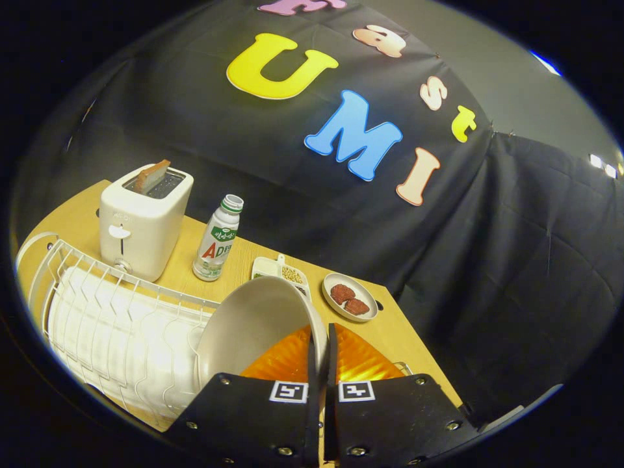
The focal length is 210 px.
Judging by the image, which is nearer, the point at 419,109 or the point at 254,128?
the point at 254,128

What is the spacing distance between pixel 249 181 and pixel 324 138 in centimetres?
28.8

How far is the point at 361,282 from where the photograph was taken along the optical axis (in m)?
0.701

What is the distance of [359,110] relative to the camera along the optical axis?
2.040ft

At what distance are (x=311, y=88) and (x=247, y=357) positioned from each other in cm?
76.7

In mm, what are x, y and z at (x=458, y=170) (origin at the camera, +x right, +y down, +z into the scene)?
(762, -397, 883)

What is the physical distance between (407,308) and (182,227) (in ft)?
3.523

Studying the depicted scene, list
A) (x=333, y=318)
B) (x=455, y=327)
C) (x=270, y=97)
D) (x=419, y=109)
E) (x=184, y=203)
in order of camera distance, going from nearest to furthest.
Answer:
(x=184, y=203) < (x=333, y=318) < (x=270, y=97) < (x=419, y=109) < (x=455, y=327)

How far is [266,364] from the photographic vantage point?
0.275 feet

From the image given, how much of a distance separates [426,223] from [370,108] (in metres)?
0.674

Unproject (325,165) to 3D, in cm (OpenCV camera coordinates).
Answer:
(4.2, -26.4, 68.0)

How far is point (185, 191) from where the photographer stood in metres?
0.293

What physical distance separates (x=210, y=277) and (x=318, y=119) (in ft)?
1.973

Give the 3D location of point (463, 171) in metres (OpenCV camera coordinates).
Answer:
(0.807, -0.404, 0.895)

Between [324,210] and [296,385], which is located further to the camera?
[324,210]

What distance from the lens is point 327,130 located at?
0.626 m

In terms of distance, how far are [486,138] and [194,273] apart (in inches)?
63.21

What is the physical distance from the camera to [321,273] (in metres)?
0.590

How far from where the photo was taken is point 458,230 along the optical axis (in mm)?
936

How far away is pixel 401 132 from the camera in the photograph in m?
0.715

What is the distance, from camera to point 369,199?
797mm

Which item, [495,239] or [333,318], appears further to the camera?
[495,239]

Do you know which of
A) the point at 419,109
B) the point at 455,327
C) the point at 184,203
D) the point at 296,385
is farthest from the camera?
the point at 455,327
